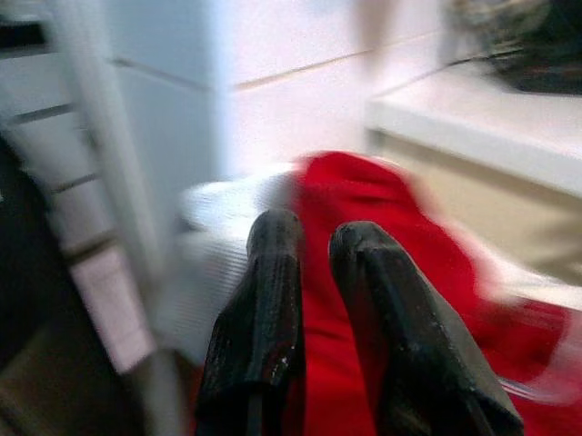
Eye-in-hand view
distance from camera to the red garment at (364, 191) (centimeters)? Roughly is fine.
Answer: 17
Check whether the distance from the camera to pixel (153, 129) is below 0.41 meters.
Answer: yes
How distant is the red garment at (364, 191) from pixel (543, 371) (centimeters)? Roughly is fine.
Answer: 10
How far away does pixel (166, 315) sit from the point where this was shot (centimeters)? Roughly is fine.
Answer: 22
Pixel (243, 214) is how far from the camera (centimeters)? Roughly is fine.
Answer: 22
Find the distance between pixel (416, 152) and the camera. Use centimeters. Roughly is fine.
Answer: 41
